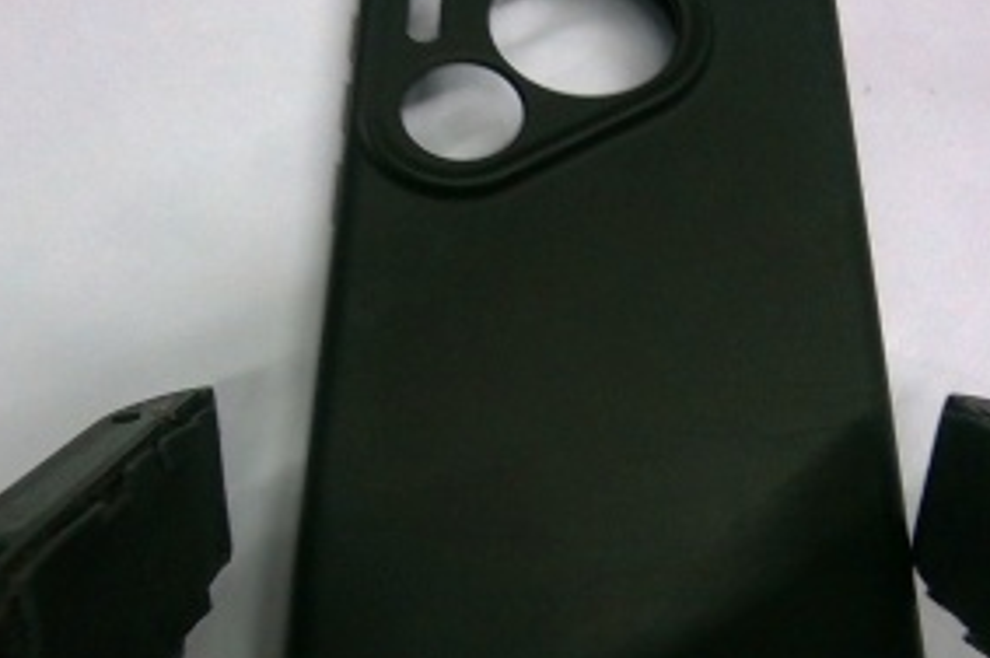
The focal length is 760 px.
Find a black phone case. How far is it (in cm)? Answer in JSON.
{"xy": [599, 453], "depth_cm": 8.8}
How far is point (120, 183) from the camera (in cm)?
11.5
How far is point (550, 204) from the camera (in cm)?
9.7
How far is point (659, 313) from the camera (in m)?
0.093
